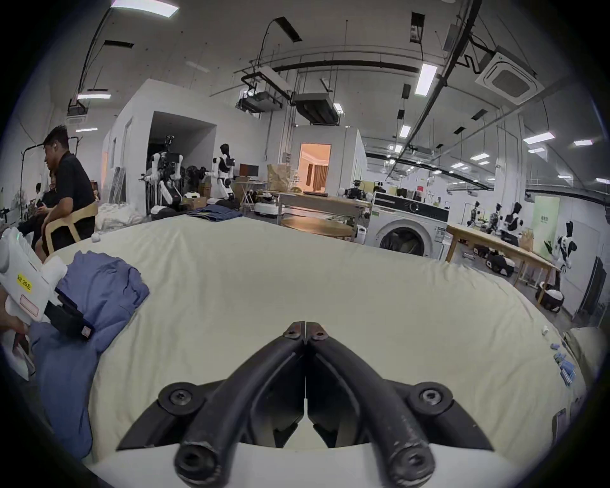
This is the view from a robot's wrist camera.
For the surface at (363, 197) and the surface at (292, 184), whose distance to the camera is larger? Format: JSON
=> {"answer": "surface at (363, 197)"}
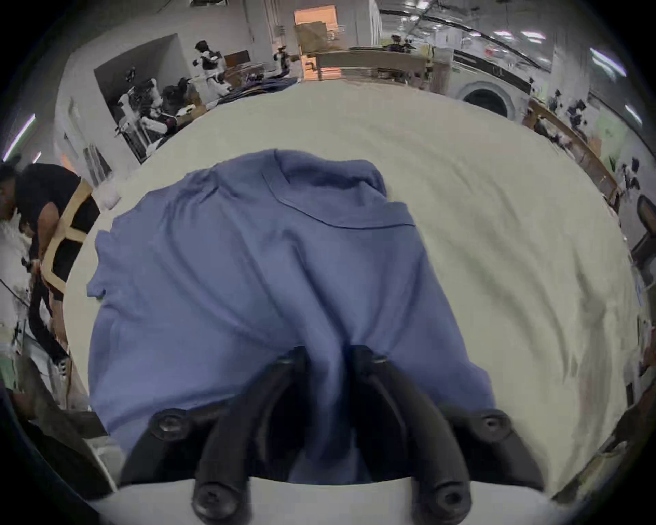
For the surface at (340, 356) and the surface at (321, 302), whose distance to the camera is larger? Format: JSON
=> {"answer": "surface at (321, 302)"}
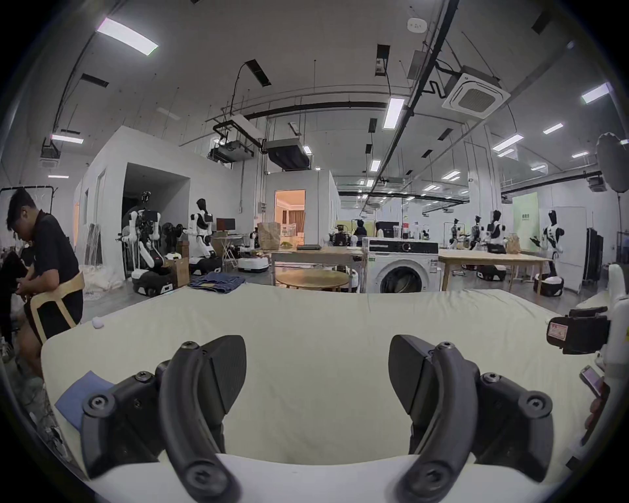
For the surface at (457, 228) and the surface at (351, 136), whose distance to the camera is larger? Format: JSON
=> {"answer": "surface at (351, 136)"}
